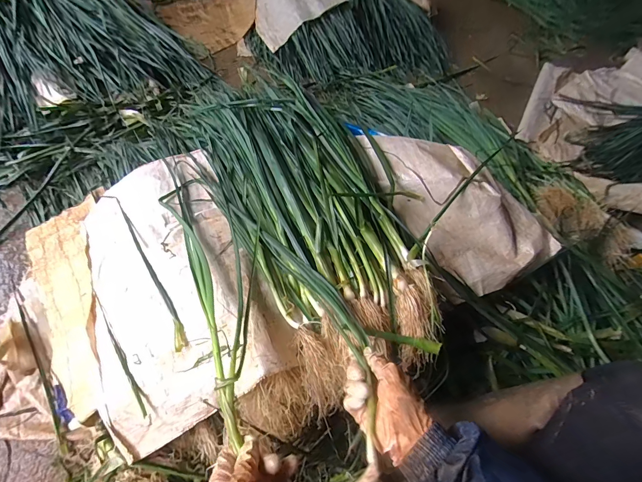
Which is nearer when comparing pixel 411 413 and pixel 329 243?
pixel 411 413

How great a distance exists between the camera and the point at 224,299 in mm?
529

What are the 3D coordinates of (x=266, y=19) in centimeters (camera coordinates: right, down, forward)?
(-23.6, -95.5, 143.9)

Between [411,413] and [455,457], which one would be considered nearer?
[455,457]

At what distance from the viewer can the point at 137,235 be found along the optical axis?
2.083ft

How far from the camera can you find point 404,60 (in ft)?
4.875

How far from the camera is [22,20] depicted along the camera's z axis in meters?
1.140

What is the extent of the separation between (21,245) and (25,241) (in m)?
0.027

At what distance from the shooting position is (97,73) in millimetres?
1103

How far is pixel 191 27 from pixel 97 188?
112.7 centimetres

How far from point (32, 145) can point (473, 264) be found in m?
1.215

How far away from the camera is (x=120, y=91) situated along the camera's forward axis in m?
1.113

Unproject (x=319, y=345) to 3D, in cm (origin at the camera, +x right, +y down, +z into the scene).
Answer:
(-0.2, 15.2, 48.5)

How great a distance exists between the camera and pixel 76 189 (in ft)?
3.063

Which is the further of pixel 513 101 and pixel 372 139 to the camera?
pixel 513 101

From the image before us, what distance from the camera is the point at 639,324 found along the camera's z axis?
713 millimetres

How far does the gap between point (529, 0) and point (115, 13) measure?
2.366 m

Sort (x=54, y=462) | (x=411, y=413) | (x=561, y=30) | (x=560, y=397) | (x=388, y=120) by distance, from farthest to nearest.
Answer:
(x=561, y=30), (x=388, y=120), (x=54, y=462), (x=560, y=397), (x=411, y=413)

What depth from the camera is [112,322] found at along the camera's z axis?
58.6 cm

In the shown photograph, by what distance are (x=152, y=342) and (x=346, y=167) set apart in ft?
1.471

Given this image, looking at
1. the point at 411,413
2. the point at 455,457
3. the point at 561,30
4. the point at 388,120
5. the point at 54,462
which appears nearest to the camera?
the point at 455,457

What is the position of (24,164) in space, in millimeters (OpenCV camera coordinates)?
(-849, -219, 959)

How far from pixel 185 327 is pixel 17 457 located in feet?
1.416
